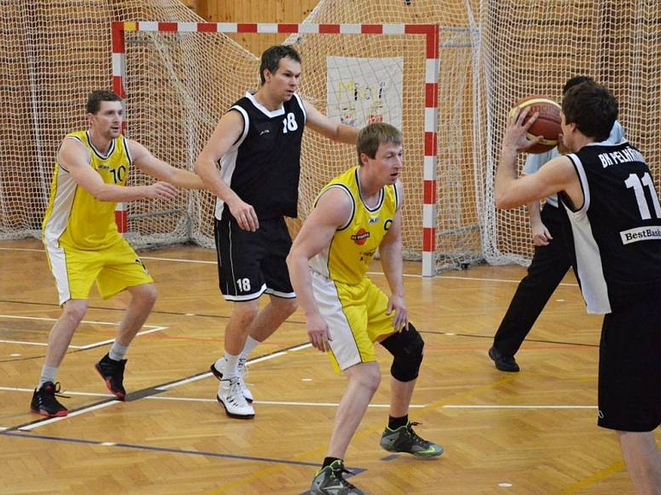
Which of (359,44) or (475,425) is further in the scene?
(359,44)

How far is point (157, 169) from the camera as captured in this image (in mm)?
10956

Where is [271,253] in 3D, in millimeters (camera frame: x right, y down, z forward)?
(-325, 33, 10639)

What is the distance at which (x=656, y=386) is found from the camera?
693 centimetres

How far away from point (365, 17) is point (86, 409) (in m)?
11.4

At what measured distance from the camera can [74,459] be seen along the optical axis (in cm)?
903

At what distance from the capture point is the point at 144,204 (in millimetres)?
23482

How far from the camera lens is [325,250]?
841 cm

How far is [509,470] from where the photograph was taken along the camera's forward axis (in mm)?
8733

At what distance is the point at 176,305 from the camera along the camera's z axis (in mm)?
16315

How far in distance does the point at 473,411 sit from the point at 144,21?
37.7 ft

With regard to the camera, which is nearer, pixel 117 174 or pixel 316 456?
pixel 316 456

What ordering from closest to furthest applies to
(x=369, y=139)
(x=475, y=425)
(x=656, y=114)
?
(x=369, y=139), (x=475, y=425), (x=656, y=114)

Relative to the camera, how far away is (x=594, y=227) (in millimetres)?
6941

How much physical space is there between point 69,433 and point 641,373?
385 centimetres

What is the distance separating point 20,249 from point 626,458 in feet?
52.7

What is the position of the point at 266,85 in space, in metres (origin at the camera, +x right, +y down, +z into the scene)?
(-0.35, -0.88, 10.41)

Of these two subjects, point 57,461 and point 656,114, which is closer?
point 57,461

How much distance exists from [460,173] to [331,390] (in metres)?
9.22

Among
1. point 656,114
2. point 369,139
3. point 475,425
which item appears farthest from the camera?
point 656,114

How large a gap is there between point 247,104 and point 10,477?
275cm

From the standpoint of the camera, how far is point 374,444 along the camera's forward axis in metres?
9.48

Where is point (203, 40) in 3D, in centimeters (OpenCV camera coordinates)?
(-151, -245, 2272)
